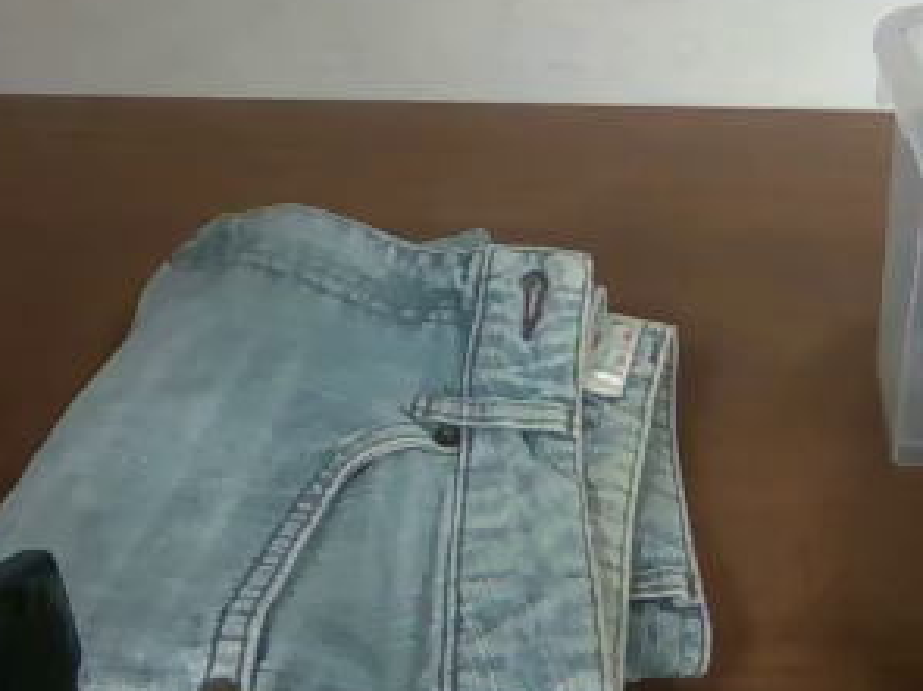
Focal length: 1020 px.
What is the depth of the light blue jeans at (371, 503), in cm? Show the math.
Real size ≈ 19.7 cm
Opposite edges: (4, 503), (683, 503)
Size in pixels = 683 - 4 = 679 px
Distance = focal length * real size / size in pixels = 1020 * 19.7 / 679 = 29.6 cm
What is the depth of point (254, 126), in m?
0.610
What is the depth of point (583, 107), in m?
0.631
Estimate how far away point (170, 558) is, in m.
0.270
